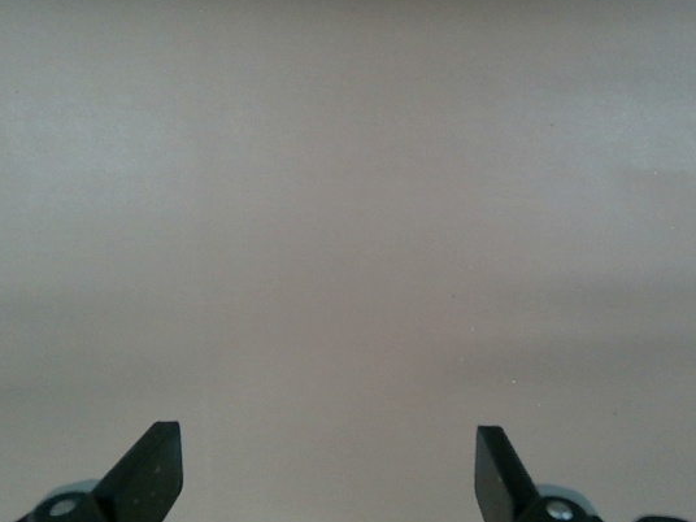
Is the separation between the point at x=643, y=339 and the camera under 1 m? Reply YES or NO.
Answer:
YES
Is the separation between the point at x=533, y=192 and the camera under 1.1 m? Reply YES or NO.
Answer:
YES
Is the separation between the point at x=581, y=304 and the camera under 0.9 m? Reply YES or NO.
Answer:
YES
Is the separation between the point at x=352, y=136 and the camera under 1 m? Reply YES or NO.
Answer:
YES
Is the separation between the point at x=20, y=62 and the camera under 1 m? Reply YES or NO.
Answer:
YES
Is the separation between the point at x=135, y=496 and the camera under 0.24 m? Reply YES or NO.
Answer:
YES
